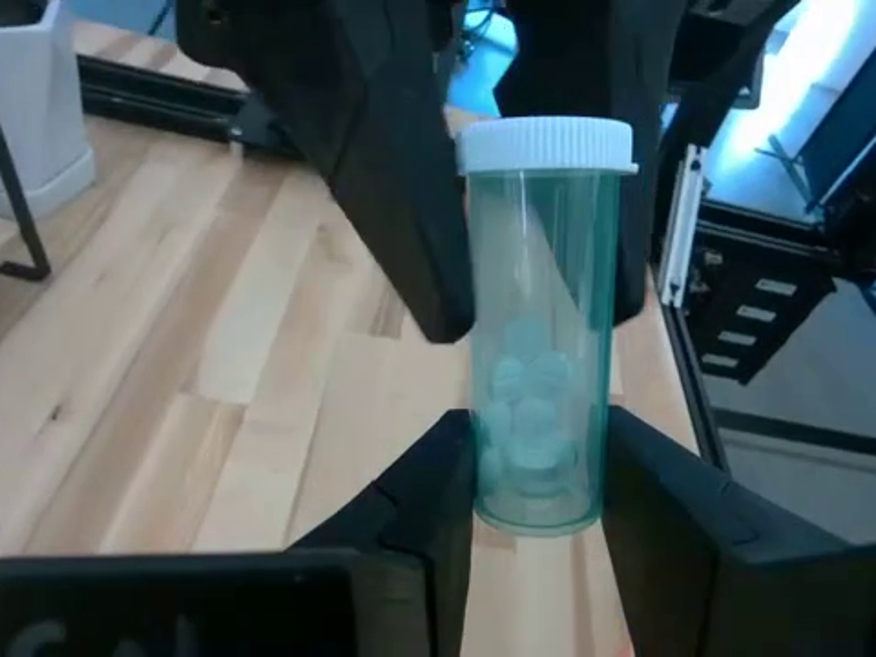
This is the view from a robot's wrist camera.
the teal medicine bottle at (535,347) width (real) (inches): 1
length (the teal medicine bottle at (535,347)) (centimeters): 6
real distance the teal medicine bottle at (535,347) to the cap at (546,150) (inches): 1
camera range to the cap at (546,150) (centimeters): 8
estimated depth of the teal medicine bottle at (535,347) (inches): 3
